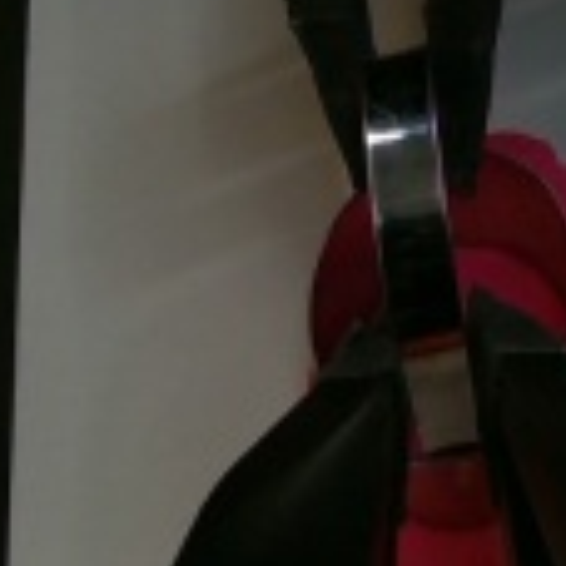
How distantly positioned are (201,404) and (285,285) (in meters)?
0.033

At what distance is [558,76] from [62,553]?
16.5 cm

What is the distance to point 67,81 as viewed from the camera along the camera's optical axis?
0.900 ft

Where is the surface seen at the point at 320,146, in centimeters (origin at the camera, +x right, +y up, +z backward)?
(1.1, 3.0, -23.1)

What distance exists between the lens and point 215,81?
9.95 inches

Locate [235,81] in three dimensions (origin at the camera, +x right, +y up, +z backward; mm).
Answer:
(-14, 48, -250)

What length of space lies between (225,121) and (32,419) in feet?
0.282

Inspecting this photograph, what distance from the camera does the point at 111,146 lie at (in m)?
0.257

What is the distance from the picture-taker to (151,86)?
0.260 metres

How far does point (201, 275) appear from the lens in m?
0.227

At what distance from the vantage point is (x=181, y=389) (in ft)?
0.715

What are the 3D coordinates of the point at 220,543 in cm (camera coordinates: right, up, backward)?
(-0.6, -2.0, -8.1)

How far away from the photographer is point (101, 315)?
235mm

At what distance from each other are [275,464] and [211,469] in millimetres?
116

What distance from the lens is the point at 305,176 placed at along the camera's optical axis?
0.229 meters

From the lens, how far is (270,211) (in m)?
0.228
